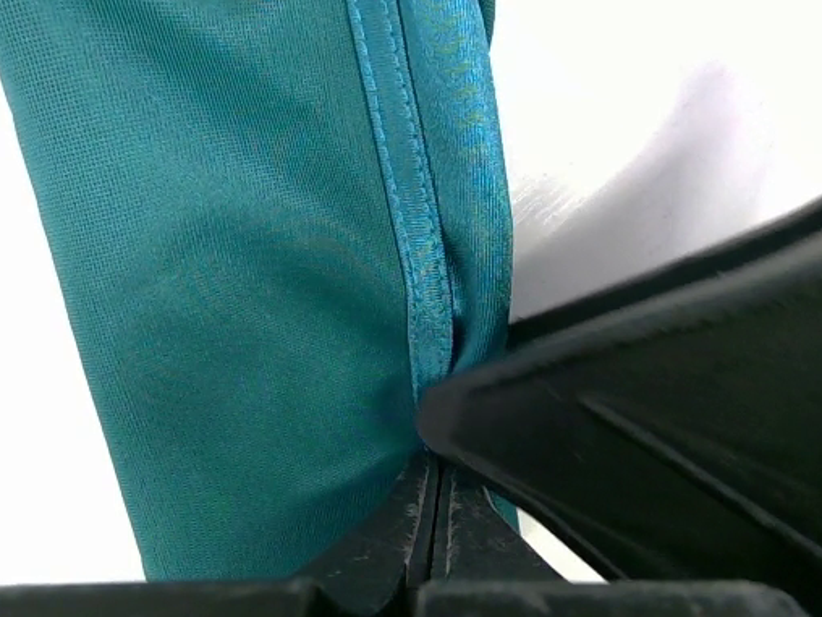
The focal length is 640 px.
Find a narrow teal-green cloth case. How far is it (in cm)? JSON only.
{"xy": [267, 175], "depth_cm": 11.8}
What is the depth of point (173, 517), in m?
0.131
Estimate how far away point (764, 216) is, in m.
0.175
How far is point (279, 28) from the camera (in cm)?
11.1
